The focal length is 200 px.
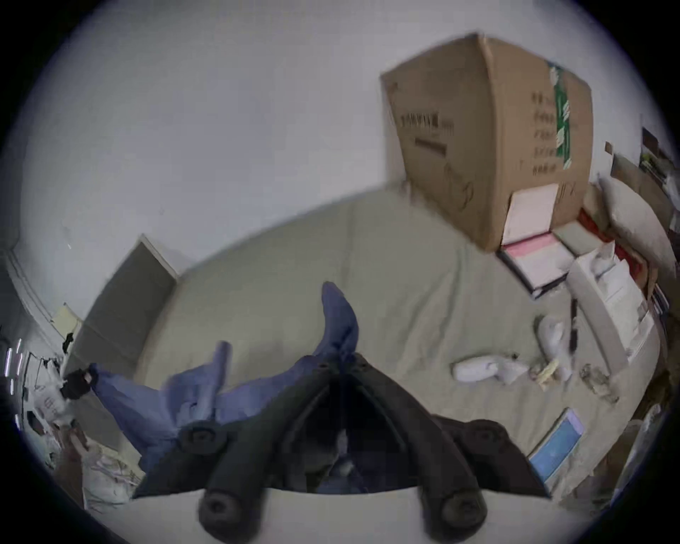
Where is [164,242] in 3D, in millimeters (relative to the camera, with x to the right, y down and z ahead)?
(-1079, -182, 919)

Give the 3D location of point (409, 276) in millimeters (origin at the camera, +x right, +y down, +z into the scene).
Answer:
(168, 10, 464)

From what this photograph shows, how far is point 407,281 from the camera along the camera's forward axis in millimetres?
456

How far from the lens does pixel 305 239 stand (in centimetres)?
75.3

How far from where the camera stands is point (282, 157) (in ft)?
2.51

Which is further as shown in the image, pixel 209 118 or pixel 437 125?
pixel 209 118

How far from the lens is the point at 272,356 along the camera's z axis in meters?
0.43

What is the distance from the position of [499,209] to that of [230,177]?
1.02m

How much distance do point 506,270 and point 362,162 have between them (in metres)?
0.73

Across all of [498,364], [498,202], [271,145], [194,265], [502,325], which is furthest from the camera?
[194,265]

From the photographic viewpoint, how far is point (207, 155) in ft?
2.25

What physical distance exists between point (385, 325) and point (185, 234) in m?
1.16

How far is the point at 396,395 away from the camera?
68 mm

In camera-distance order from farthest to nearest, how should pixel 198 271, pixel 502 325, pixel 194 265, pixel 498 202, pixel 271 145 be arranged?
pixel 194 265 → pixel 198 271 → pixel 271 145 → pixel 498 202 → pixel 502 325

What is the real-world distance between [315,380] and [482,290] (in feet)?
1.41

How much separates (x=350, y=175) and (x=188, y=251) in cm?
102.2

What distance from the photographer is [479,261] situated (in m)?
0.42

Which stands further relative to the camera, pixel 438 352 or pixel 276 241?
pixel 276 241

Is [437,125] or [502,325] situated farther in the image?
[437,125]

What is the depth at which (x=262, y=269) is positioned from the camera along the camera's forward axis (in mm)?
708

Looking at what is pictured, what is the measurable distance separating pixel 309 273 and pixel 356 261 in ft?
0.48

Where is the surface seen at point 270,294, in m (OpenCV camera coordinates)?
(-0.211, 0.067, 0.589)

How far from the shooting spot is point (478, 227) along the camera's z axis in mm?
432
